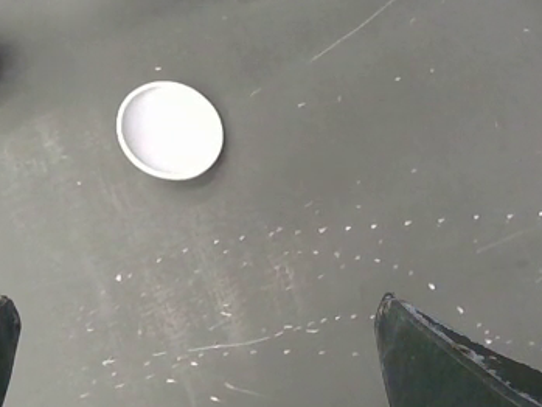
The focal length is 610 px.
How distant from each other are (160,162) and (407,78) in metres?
0.127

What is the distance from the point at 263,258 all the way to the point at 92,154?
106mm

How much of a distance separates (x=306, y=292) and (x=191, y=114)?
10.5cm

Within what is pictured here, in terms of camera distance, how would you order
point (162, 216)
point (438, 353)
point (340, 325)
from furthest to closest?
point (162, 216)
point (340, 325)
point (438, 353)

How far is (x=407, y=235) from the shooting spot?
289 millimetres

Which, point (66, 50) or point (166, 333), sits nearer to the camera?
point (166, 333)

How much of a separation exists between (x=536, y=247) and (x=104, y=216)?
0.205 m

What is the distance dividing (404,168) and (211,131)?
9.5cm

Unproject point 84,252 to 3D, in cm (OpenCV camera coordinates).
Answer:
(-9.5, 2.5, 30.1)

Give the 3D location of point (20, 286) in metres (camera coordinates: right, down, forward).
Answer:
(-0.128, 0.043, 0.300)

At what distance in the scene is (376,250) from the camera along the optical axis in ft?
0.948

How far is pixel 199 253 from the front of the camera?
0.296 metres

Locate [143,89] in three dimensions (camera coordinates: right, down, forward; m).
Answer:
(-0.063, -0.056, 0.297)

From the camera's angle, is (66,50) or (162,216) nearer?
(162,216)

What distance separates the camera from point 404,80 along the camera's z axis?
0.307m

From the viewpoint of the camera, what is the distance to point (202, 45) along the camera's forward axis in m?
0.322

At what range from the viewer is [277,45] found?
12.51 inches

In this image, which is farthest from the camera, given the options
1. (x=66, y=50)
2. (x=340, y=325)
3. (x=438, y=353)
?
(x=66, y=50)

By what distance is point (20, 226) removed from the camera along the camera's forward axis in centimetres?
30.8

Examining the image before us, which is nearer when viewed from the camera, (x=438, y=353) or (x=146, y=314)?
(x=438, y=353)

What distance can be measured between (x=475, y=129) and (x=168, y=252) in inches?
6.21

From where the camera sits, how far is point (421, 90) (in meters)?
0.305

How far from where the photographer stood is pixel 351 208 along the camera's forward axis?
0.966 feet
